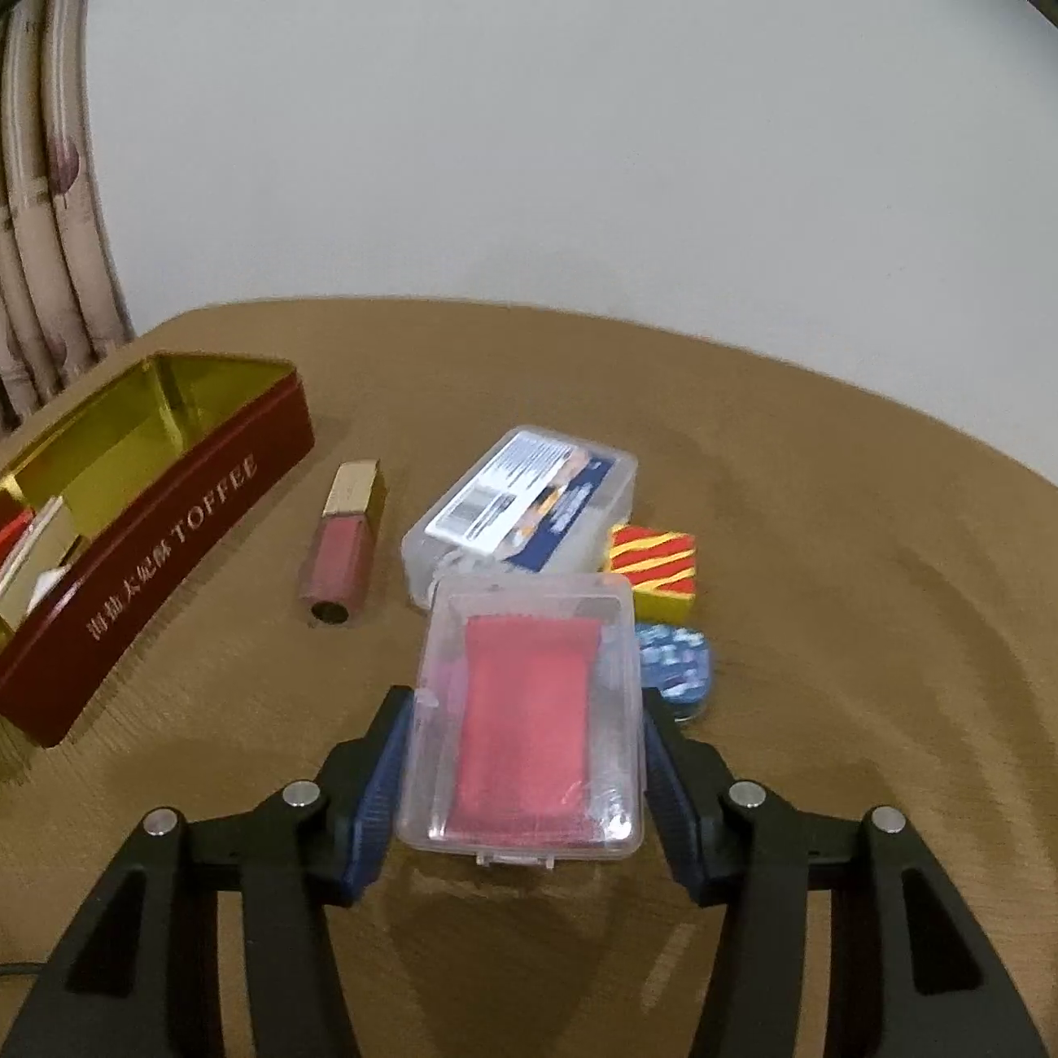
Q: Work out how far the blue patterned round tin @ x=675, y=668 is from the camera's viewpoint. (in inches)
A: 5.5 inches
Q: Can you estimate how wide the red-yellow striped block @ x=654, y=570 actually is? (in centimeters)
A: 2.8 centimeters
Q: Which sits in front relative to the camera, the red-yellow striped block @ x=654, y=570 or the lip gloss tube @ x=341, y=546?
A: the red-yellow striped block
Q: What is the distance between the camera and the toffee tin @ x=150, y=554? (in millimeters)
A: 166 millimeters
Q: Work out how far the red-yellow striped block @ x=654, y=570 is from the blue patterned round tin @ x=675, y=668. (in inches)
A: 1.3 inches
